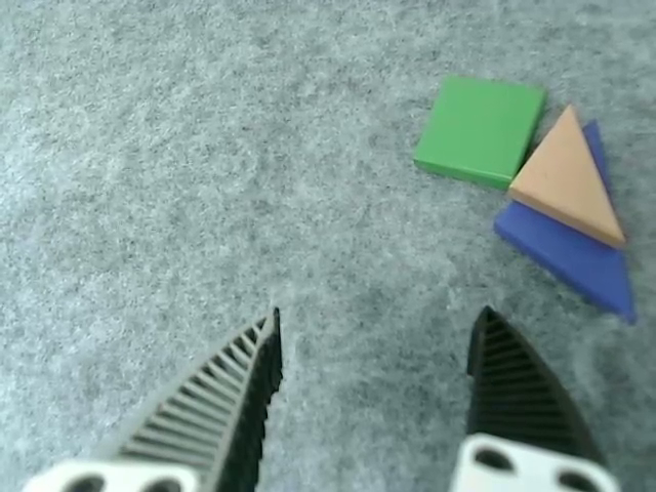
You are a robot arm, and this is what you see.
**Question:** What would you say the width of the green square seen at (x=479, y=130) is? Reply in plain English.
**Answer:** The real-world width of the green square seen at (x=479, y=130) is close to 35 mm.

